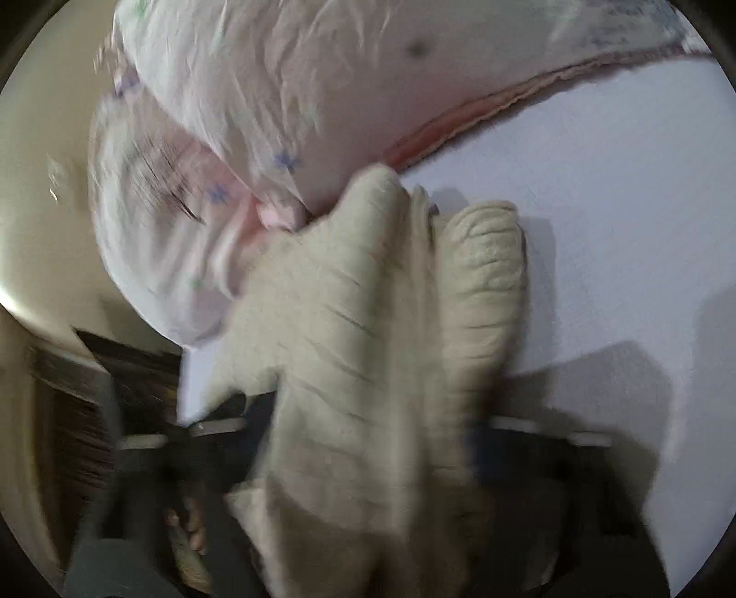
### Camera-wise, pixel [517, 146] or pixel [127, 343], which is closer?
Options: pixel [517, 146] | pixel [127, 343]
pixel [517, 146]

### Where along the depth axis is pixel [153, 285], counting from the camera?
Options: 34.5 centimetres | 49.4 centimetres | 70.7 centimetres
34.5 centimetres

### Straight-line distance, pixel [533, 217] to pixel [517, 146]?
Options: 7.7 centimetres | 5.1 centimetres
5.1 centimetres

